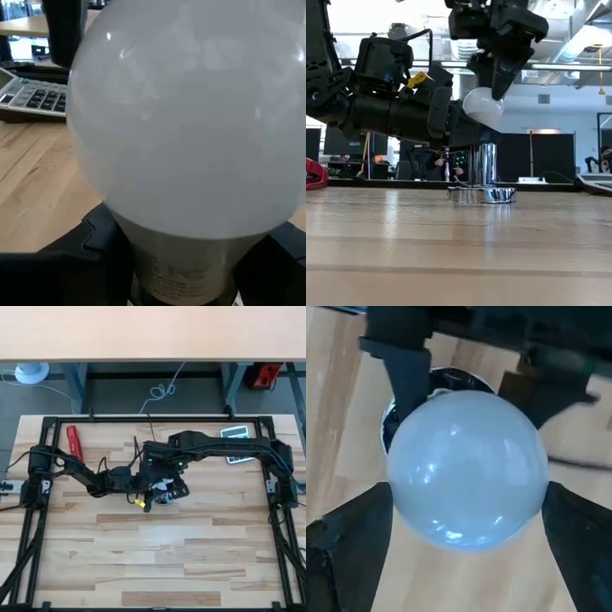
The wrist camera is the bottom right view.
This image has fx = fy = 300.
- How far off are the gripper fingertips from the globe at (466,466) in millimetres?
= 18
